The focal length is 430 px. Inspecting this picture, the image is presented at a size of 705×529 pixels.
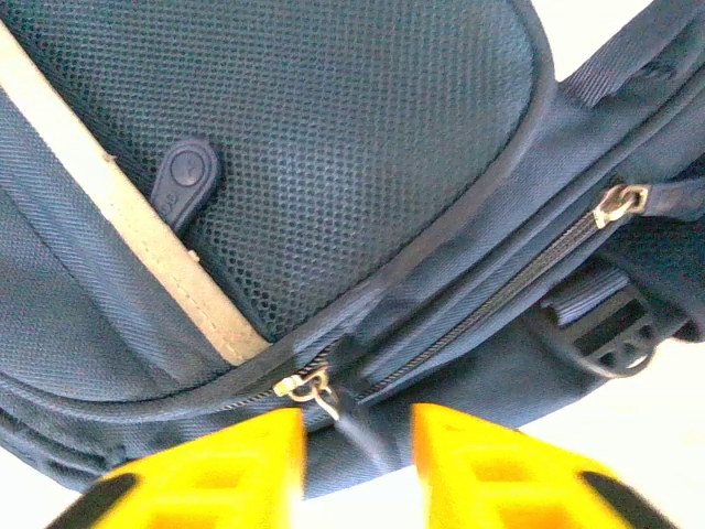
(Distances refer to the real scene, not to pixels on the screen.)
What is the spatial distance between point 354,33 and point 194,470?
0.334 feet

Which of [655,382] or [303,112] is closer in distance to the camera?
[303,112]

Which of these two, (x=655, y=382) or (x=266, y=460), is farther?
(x=655, y=382)

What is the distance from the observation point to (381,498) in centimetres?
20.4

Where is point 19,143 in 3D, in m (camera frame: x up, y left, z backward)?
(0.032, 0.089, -0.113)

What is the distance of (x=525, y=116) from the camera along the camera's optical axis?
10.1 centimetres

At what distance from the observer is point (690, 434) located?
0.184 meters

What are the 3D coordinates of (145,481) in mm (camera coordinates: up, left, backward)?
(-32, 31, -63)

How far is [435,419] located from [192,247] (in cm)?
7.2

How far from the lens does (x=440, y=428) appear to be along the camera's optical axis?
0.079 m

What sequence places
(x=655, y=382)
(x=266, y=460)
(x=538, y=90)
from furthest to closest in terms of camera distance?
(x=655, y=382) → (x=538, y=90) → (x=266, y=460)

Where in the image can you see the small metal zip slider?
[311, 386]

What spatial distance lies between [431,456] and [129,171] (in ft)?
0.324

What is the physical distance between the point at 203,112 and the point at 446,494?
0.102m

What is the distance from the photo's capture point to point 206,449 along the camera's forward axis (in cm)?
7.3

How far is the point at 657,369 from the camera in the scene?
7.38 inches

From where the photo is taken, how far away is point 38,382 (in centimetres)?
12.0

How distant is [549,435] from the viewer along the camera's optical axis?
19.4 centimetres
